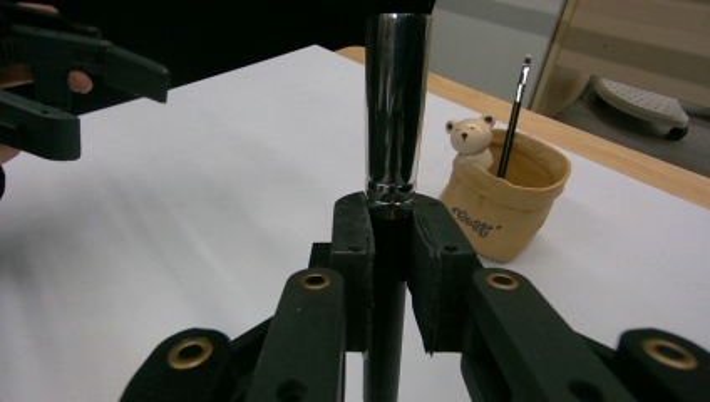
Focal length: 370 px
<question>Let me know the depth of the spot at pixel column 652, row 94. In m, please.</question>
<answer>1.587 metres or so.</answer>
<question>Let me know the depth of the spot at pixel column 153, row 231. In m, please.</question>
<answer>0.308 metres or so.</answer>
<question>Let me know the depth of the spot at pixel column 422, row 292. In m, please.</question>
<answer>0.081 metres or so.</answer>
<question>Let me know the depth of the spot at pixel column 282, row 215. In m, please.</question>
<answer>0.324 metres or so.</answer>
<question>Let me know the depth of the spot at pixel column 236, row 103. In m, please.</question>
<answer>0.479 metres or so.</answer>
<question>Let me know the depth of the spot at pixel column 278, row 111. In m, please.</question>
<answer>0.465 metres or so.</answer>
